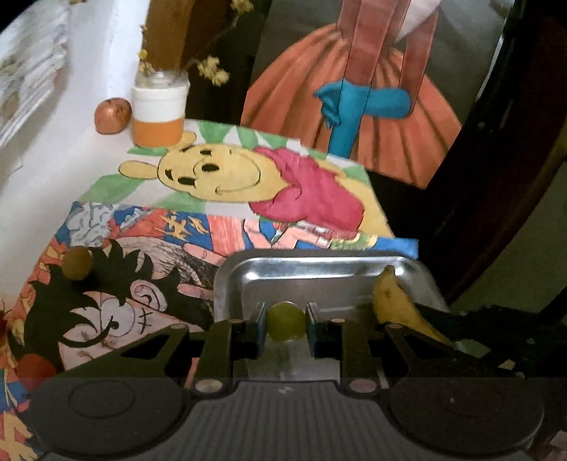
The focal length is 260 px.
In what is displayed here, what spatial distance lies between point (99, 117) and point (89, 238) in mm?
251

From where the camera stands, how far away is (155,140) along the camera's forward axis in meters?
0.323

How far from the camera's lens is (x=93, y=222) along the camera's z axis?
20.7 centimetres

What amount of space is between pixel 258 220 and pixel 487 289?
71.0 cm

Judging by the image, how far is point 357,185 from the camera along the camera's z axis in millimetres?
404

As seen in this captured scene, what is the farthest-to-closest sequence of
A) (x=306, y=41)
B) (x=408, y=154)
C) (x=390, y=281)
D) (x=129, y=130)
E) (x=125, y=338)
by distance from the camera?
(x=408, y=154)
(x=306, y=41)
(x=129, y=130)
(x=390, y=281)
(x=125, y=338)

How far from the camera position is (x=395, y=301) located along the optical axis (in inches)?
7.45

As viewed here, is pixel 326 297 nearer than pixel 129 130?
Yes

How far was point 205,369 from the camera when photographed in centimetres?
6.7

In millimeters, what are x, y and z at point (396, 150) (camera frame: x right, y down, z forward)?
(315, -273, 671)

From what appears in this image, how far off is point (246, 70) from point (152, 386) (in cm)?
66.0

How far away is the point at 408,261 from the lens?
252 millimetres

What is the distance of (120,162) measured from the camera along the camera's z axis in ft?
0.956

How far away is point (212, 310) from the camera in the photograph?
0.626 ft

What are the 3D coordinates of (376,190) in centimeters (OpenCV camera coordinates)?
(27.9, -17.4, 77.1)

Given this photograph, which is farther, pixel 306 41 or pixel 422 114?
pixel 422 114

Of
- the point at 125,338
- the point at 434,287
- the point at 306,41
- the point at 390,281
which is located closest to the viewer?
the point at 125,338

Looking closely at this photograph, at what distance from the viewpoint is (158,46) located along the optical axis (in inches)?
11.65

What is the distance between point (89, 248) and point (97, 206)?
52 millimetres

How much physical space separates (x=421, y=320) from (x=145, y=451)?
190mm

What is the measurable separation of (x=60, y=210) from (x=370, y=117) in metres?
0.683

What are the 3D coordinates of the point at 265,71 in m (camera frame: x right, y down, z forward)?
(-0.049, -0.419, 0.528)

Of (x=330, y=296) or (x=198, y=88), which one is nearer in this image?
(x=330, y=296)
